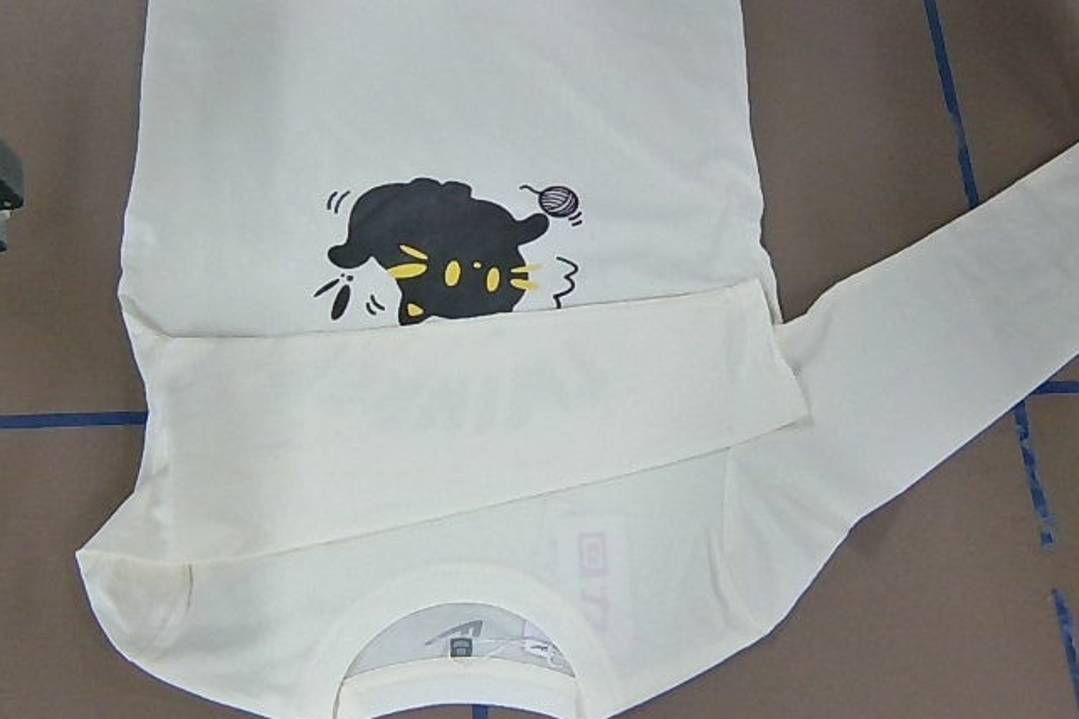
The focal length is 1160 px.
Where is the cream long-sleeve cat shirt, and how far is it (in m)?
(466, 353), 0.841 m
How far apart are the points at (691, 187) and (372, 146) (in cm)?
25.4
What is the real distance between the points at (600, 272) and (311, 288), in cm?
21.6
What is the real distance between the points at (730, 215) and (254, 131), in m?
0.38
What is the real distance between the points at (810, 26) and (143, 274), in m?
0.58
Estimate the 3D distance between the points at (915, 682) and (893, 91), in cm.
46.5
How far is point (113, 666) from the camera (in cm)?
75.4
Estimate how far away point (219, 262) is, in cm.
86.9
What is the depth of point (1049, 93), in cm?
97.0
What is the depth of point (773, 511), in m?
0.81
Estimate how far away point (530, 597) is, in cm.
77.6
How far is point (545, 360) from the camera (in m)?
0.85
